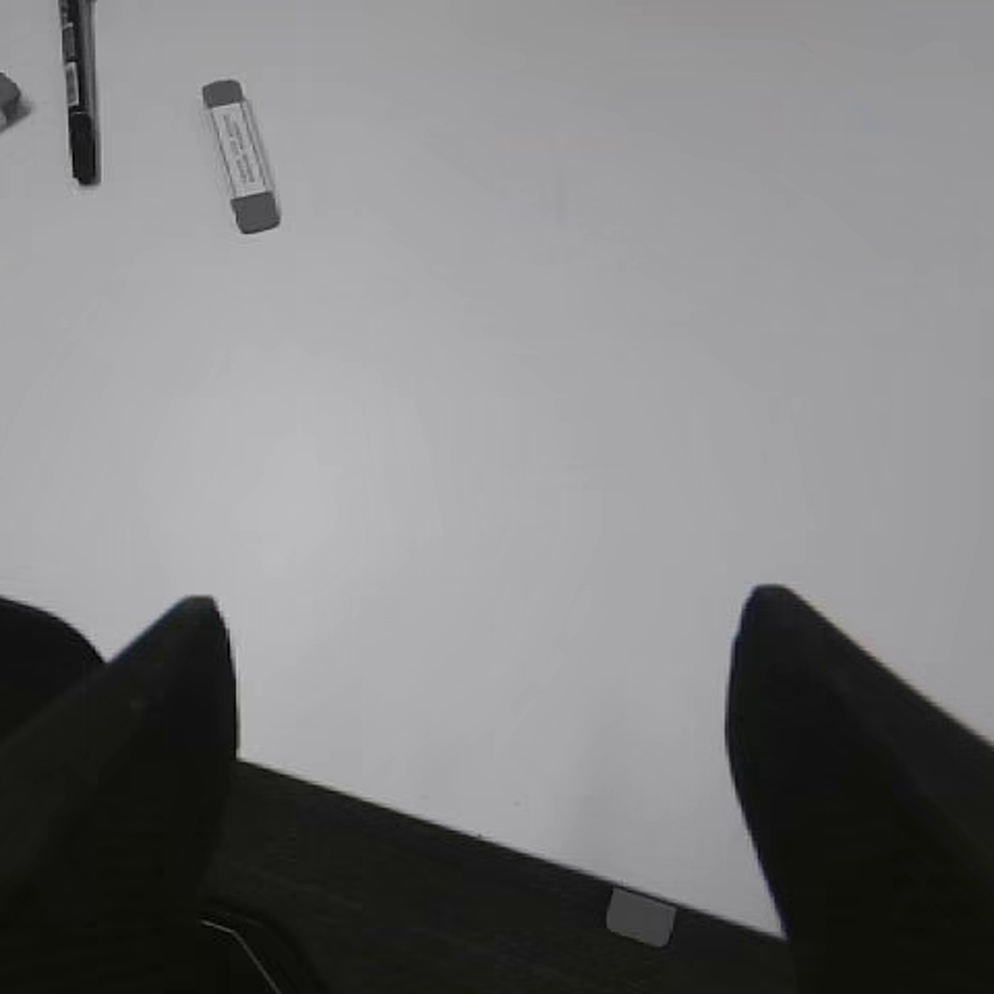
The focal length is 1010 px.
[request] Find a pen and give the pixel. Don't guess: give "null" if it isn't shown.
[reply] <77, 81>
